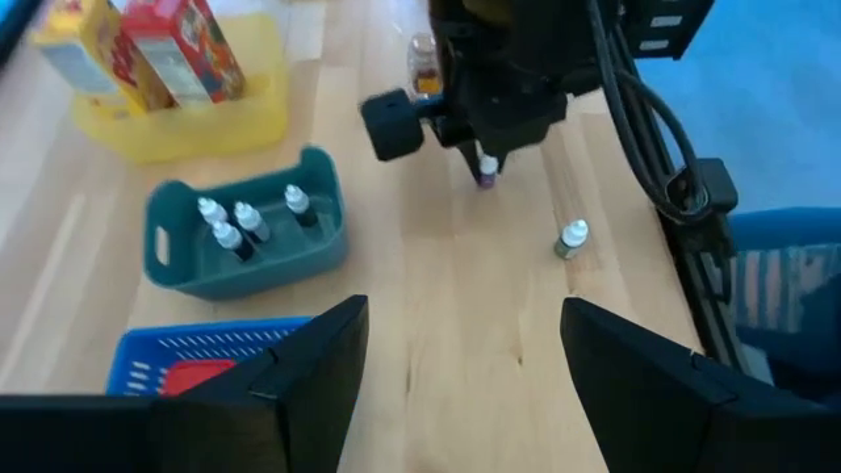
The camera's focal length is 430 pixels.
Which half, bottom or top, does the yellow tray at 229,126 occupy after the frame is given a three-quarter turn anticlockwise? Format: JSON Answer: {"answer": "top"}
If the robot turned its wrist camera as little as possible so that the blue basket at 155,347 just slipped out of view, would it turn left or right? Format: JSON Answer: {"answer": "right"}
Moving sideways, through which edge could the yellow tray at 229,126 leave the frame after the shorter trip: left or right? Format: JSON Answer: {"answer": "left"}
